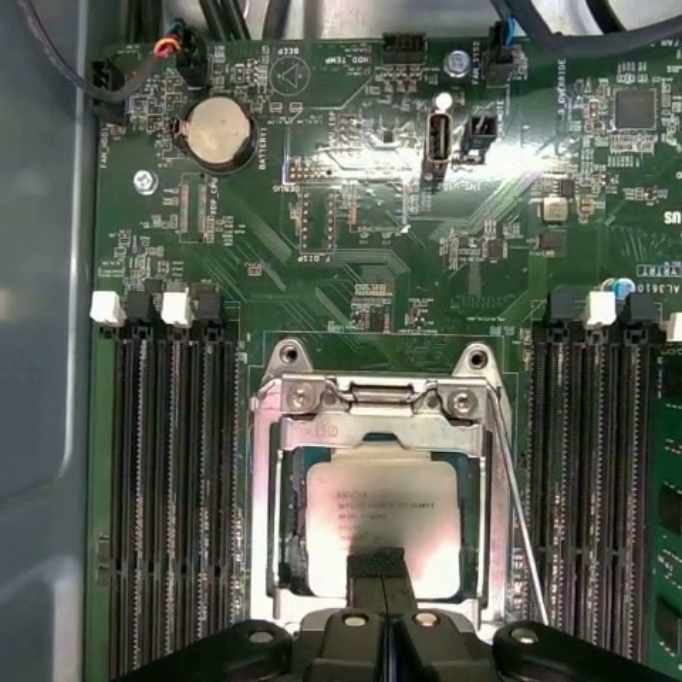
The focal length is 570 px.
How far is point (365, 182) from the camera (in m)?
0.17
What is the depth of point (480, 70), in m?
0.17
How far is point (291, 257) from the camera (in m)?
0.17
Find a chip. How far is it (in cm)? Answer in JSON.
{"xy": [637, 105], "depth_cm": 16.3}
